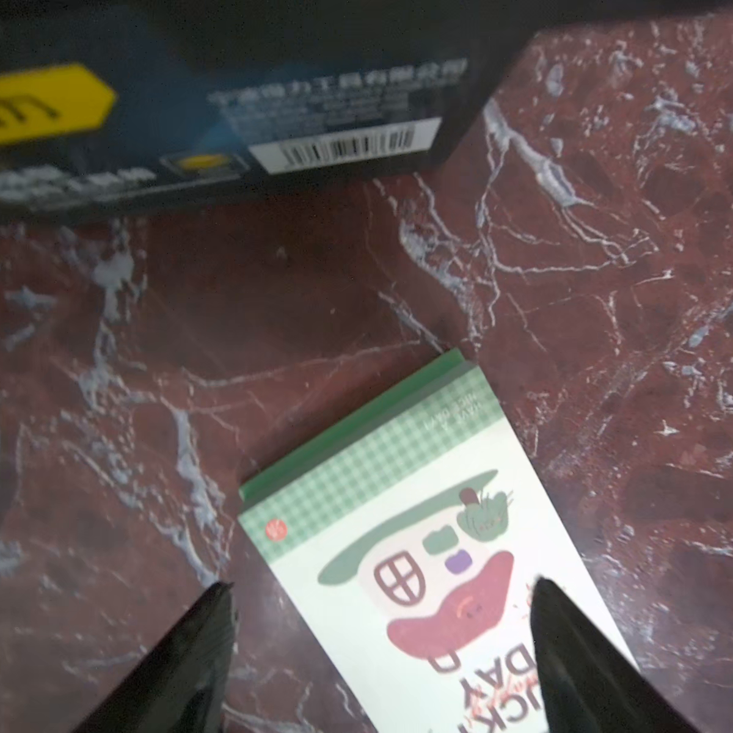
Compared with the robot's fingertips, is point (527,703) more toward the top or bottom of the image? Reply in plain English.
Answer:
Point (527,703) is nearer the bottom of the image than the robot's fingertips.
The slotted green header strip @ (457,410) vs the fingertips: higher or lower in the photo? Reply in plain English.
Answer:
The slotted green header strip @ (457,410) is higher in the photo.
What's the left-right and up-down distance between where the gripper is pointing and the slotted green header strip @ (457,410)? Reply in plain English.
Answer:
Translate 2.4 cm to the right and 1.7 cm up.
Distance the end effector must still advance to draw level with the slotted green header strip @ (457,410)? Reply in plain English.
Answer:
4.8 cm forward.
